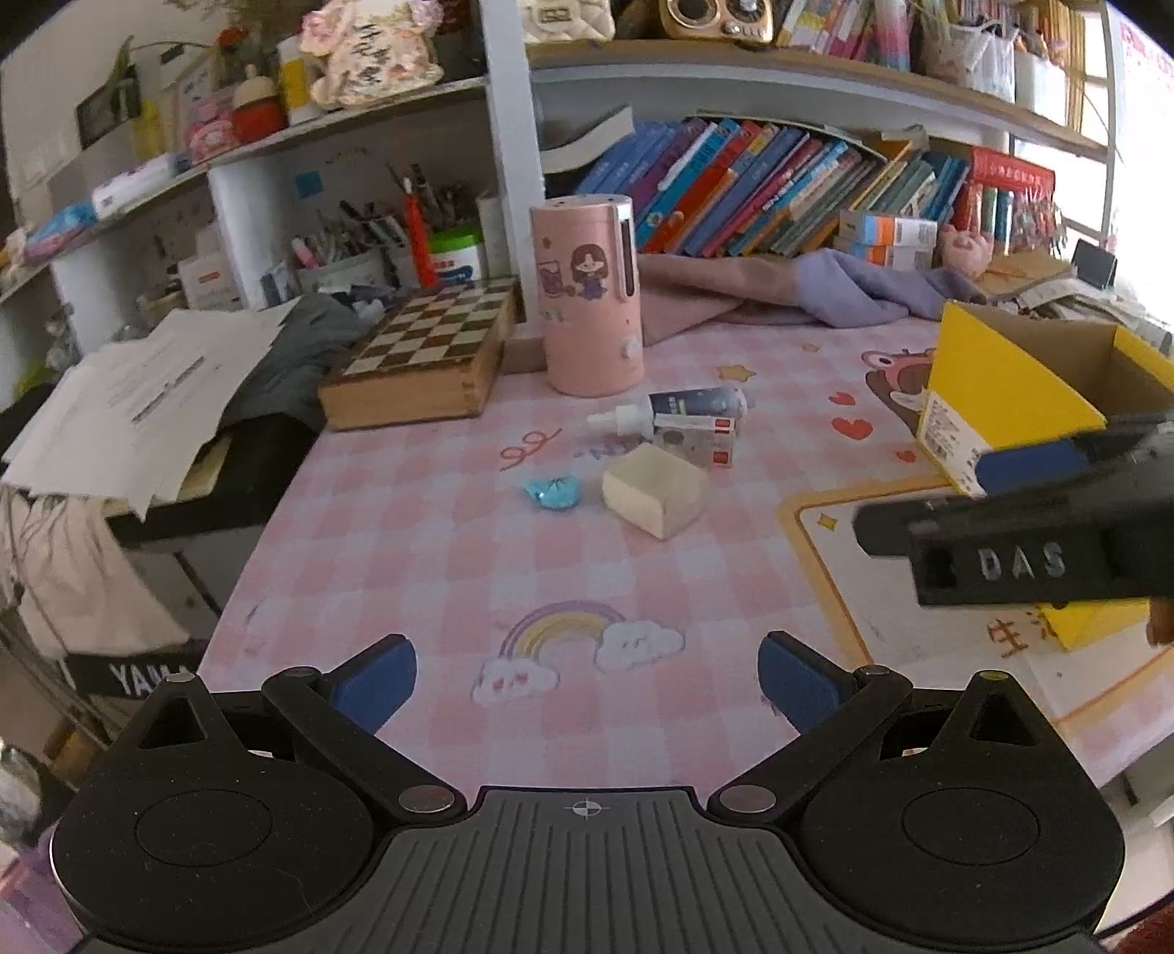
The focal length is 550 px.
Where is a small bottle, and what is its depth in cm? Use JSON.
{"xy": [706, 402], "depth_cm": 37.7}
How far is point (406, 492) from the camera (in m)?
0.375
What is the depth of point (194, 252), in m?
0.736
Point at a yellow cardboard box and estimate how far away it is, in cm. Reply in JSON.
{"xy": [1009, 379], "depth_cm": 25.2}
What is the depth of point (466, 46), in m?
0.465
